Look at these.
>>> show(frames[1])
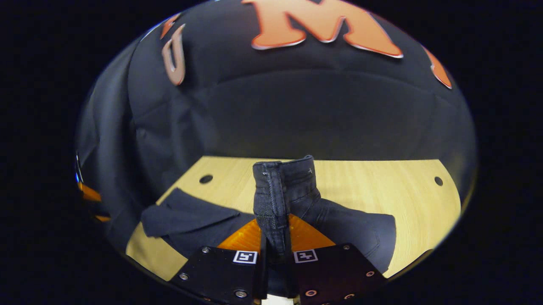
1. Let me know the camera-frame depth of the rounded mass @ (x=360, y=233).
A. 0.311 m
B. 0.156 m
B. 0.156 m
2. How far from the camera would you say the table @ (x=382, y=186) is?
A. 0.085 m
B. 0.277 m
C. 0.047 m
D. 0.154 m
B. 0.277 m
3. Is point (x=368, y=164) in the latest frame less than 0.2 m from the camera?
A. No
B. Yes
A. No
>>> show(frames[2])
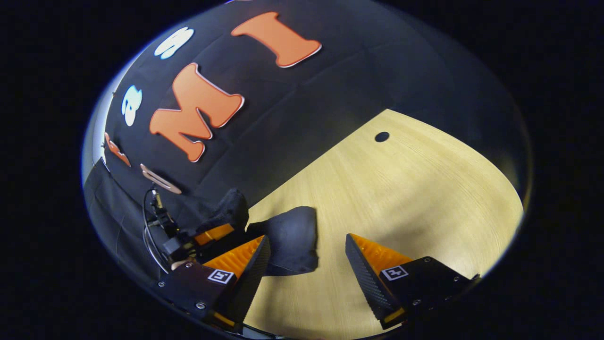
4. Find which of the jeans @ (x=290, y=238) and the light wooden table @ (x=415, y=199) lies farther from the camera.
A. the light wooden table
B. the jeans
B. the jeans
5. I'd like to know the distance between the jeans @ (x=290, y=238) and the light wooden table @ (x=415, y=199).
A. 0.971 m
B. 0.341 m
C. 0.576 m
B. 0.341 m
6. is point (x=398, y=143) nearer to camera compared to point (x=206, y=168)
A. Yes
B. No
A. Yes
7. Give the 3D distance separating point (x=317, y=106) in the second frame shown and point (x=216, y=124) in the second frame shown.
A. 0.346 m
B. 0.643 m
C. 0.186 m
A. 0.346 m
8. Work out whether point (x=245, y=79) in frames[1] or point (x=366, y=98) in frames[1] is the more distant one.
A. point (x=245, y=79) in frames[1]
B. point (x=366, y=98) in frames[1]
A. point (x=245, y=79) in frames[1]
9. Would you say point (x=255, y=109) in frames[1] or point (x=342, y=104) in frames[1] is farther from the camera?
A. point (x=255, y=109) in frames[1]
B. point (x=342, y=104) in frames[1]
A. point (x=255, y=109) in frames[1]
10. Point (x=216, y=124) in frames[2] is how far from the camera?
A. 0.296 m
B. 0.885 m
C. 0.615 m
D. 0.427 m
D. 0.427 m
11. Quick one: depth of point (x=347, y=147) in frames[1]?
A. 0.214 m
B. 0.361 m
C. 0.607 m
B. 0.361 m
